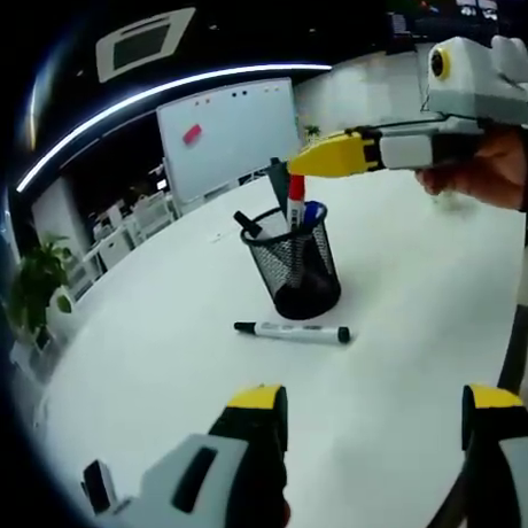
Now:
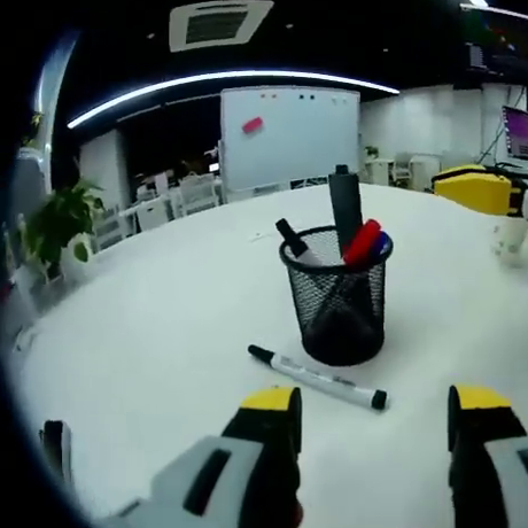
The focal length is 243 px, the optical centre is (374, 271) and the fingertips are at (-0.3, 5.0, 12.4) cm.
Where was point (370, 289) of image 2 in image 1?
[319, 250]
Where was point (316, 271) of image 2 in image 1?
[271, 243]
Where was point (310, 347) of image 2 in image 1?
[282, 309]
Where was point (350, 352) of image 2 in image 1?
[315, 305]
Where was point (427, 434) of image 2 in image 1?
[389, 360]
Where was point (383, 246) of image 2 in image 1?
[317, 210]
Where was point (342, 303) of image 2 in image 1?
[299, 266]
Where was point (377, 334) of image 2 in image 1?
[332, 286]
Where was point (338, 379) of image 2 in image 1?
[307, 327]
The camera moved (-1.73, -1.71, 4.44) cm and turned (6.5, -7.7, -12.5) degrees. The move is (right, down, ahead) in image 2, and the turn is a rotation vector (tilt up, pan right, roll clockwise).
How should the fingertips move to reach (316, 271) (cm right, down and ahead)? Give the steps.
In image 1: (271, 243)
Lens distortion: too large to triangulate
Depth by eye ~ 15.1 cm
Right of the camera = (x - centre x) * depth / focal length = (316 - 374) * 15.1 / 243 = -3.6 cm
Down from the camera = (y - centre y) * depth / focal length = (271 - 271) * 15.1 / 243 = 0.0 cm
From the fingertips = (right, down, depth) - fingertips = (-3.6, 0.0, 15.1) - (-0.3, 5.0, 12.4) = (-3.3, -5.0, 2.7) cm
If I closed now, would that point be between the fingertips? no
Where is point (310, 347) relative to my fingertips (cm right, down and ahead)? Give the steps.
In image 1: (282, 309)
Lens distortion: too large to triangulate
Depth by eye ~ 20.0 cm
Right of the camera ~ -5.6 cm
Down from the camera ~ 6.7 cm
From the fingertips = (right, down, depth) - fingertips = (-5.6, 6.7, 20.0) - (-0.3, 5.0, 12.4) = (-5.3, 1.7, 7.6) cm
If I closed now, would that point be between the fingertips? no
